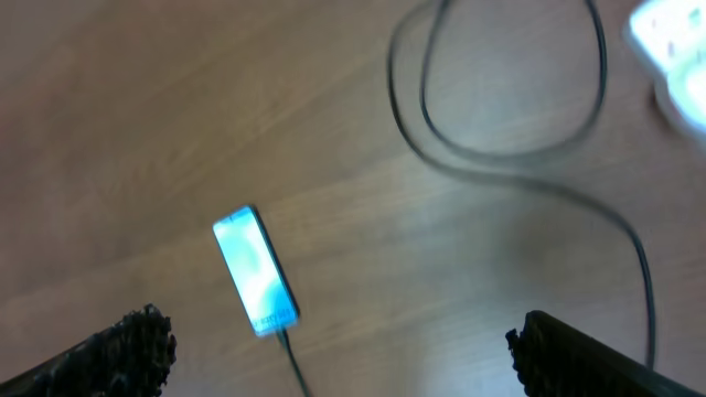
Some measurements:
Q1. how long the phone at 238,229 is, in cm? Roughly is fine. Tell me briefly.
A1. The estimate for the length of the phone at 238,229 is 16cm.

